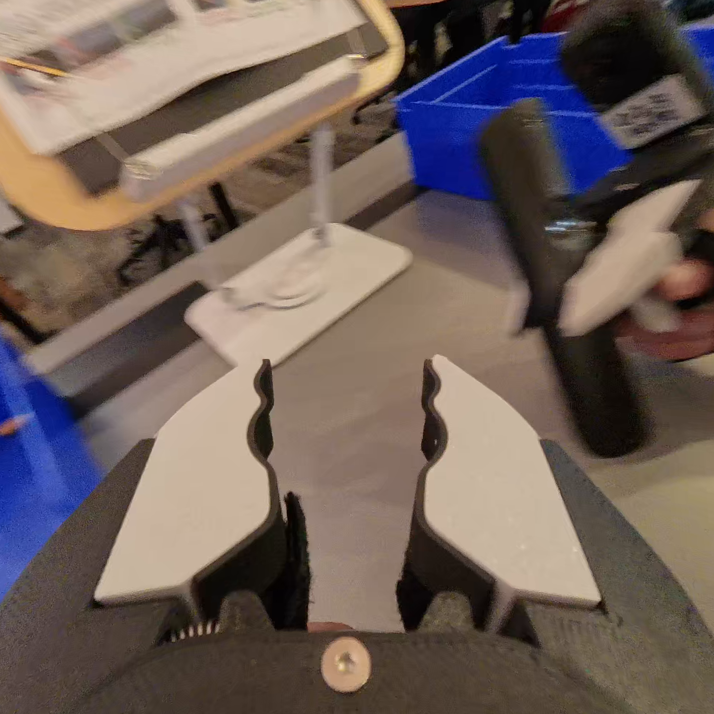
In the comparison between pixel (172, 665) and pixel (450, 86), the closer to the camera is pixel (172, 665).
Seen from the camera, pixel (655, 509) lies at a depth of 9.0 inches.
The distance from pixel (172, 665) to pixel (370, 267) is 16.8 inches.
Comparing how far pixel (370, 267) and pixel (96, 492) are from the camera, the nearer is pixel (96, 492).
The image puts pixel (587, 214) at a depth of 9.7 inches.
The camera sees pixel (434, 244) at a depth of 18.1 inches.
